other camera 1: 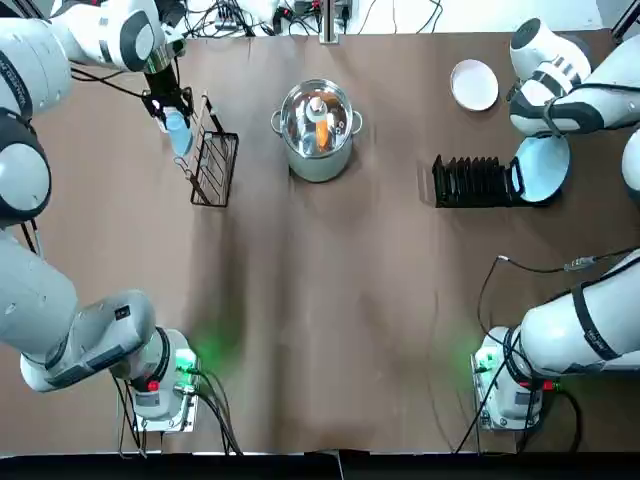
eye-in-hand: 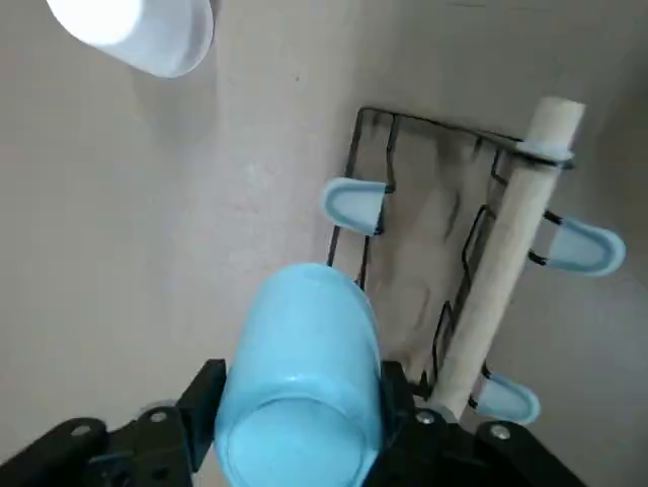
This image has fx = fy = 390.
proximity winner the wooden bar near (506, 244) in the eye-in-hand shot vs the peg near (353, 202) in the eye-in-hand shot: wooden bar
